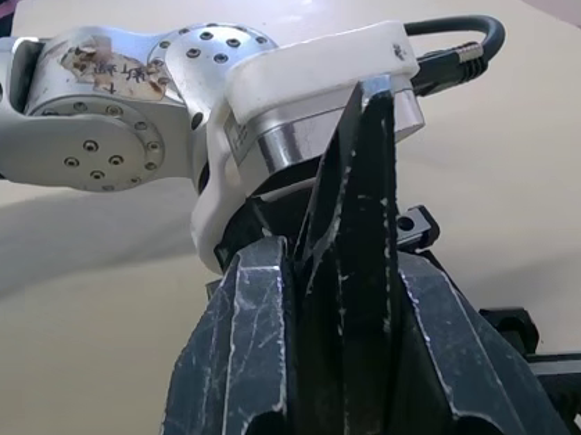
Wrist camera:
Relative to the camera, point [20, 243] sits at a depth of 0.268 metres.
Seen from the camera, point [483, 25] lies at a depth of 0.175 metres.
In camera coordinates, point [257, 99] has a depth of 0.124 metres.
